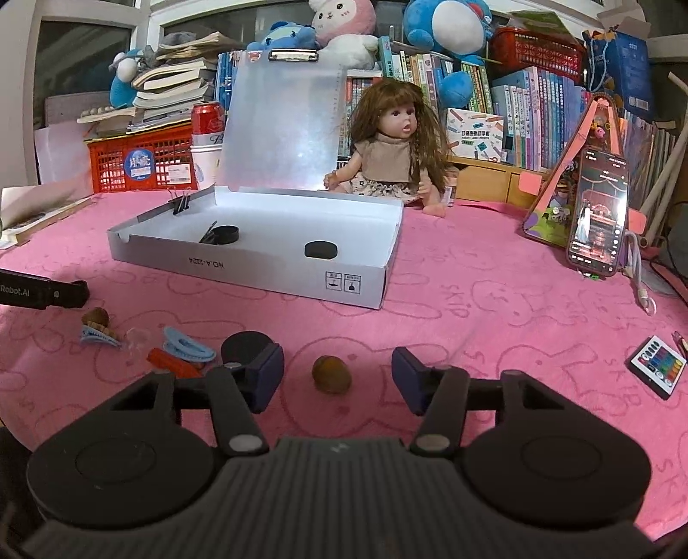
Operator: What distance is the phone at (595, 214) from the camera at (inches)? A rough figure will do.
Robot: 12
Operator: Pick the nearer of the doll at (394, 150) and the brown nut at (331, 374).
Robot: brown nut
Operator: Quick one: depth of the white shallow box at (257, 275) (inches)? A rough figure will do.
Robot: 10
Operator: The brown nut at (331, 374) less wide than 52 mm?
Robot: yep
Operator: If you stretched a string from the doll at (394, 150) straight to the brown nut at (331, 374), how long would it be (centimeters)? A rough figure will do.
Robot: 44
